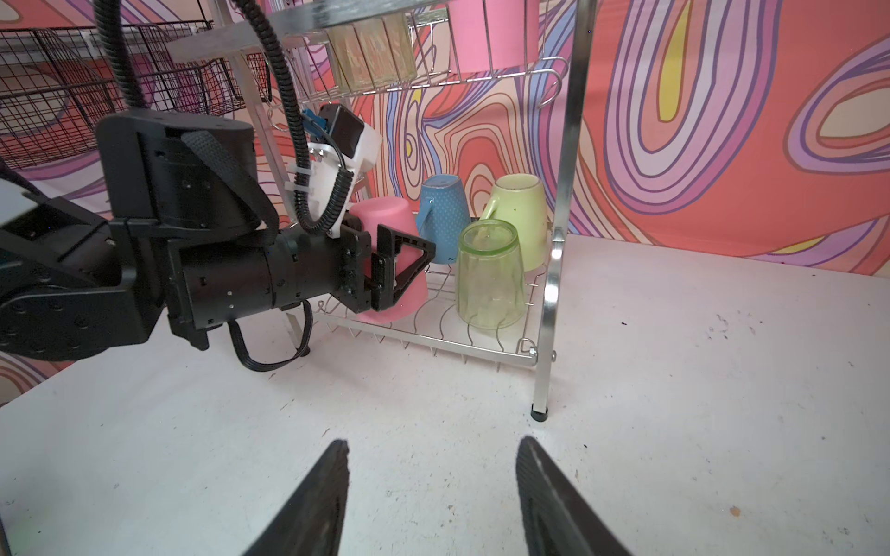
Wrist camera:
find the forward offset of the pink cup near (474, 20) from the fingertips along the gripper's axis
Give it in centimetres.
About 21.4 cm, forward only.
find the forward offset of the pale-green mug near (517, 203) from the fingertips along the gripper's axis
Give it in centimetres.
About 30.9 cm, forward only.
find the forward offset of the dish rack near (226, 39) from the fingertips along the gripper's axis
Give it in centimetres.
About 20.5 cm, forward only.
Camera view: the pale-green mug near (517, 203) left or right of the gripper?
It's right for the pale-green mug near (517, 203).
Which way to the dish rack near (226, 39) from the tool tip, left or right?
Should be left.
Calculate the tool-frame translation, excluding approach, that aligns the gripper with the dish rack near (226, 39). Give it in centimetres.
It's 13.7 cm to the left and 12.9 cm up.
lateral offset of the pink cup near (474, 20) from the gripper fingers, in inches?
1.5 in to the right or so.
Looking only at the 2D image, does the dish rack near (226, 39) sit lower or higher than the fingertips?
The dish rack near (226, 39) is higher in the 2D image.
